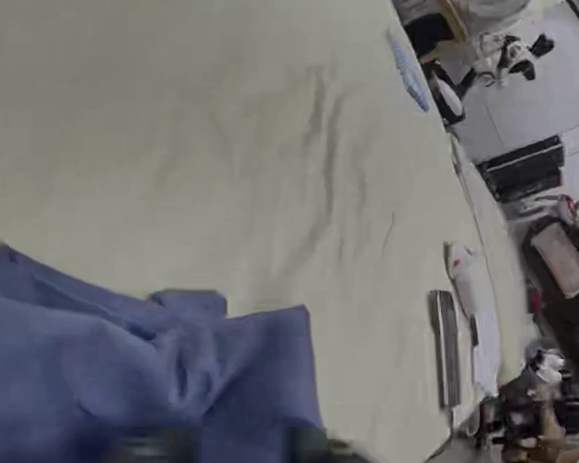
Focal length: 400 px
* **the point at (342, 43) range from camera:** 545 mm
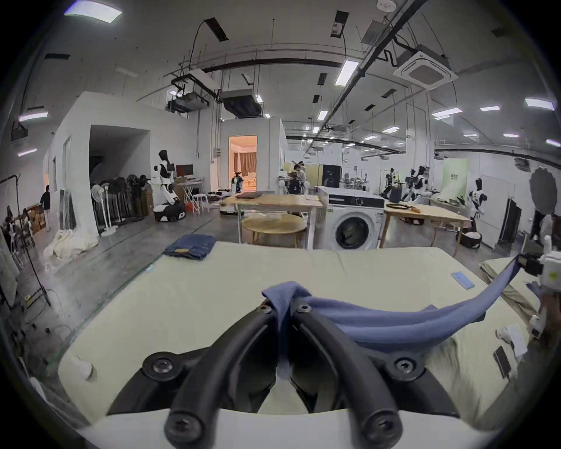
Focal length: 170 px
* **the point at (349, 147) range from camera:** 7018 mm
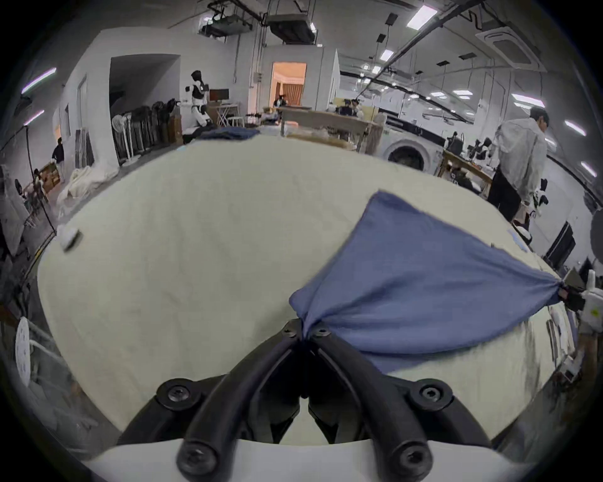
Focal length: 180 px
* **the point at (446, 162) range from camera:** 1204 mm
